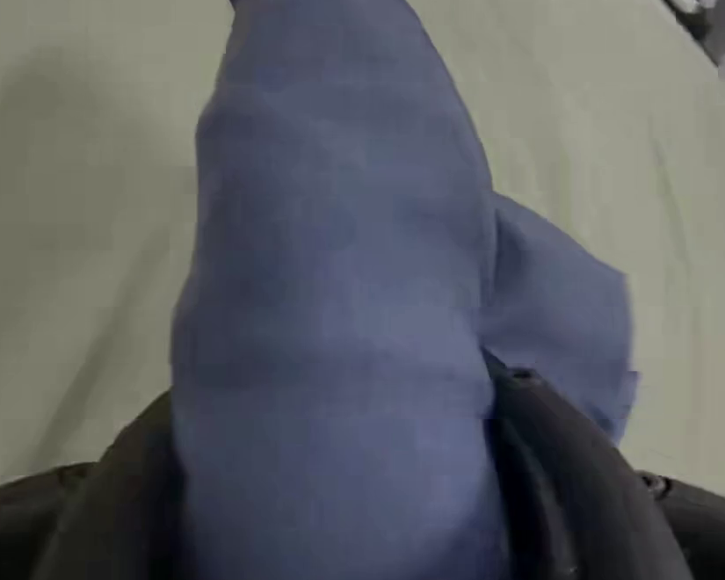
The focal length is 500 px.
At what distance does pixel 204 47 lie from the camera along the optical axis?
0.177 m

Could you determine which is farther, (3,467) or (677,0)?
(677,0)

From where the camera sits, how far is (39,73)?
0.139m

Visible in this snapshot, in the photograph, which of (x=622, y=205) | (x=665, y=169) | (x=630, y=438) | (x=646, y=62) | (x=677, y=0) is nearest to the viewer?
(x=630, y=438)

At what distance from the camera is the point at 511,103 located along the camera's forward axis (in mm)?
287

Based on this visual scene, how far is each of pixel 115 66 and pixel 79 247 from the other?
0.069 meters

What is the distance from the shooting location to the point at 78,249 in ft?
0.455

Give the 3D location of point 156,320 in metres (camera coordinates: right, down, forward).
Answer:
(-0.063, 0.012, 0.149)

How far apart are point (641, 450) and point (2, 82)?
0.346 meters

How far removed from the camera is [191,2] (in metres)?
0.178

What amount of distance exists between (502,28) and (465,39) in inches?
2.27

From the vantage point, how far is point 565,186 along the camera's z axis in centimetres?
28.9

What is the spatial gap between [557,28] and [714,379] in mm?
331

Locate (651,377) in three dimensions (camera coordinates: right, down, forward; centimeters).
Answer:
(17.7, 6.5, 28.3)

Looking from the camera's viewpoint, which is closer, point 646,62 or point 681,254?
point 681,254

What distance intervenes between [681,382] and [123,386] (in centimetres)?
33.1

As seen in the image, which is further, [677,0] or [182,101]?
[677,0]

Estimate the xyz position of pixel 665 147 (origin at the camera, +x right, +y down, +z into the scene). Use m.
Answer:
(0.310, -0.127, 0.435)

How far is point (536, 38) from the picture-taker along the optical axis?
13.57 inches

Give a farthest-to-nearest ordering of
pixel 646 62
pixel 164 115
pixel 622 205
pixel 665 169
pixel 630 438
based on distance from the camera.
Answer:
pixel 646 62 → pixel 665 169 → pixel 622 205 → pixel 630 438 → pixel 164 115

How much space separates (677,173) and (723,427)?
254 millimetres

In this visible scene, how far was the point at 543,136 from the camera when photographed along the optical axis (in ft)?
0.966

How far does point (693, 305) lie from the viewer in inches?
13.81
